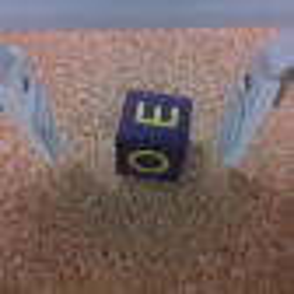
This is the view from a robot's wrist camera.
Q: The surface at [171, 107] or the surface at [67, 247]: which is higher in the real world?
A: The surface at [171, 107]
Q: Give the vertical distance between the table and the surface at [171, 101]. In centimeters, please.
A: Around 3.5 centimetres
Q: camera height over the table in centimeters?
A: Around 17.2 centimetres
